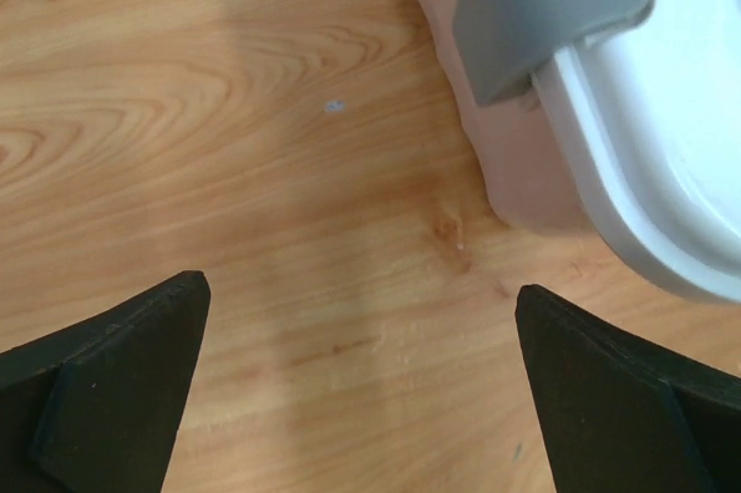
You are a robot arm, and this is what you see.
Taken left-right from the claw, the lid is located 62mm to the right.
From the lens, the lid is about 91mm away.
